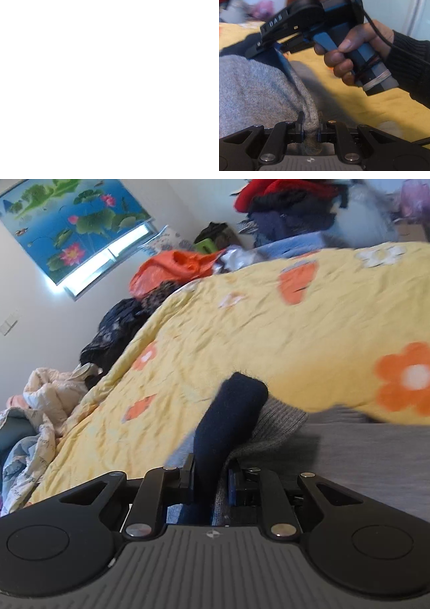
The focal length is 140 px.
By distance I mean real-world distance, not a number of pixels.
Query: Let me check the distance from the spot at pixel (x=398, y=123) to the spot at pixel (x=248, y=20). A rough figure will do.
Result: 1.99m
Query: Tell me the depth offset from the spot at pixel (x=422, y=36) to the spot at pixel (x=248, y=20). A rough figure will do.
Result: 0.84m
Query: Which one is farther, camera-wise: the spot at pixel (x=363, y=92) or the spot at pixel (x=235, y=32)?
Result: the spot at pixel (x=235, y=32)
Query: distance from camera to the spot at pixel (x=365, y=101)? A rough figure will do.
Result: 0.32m
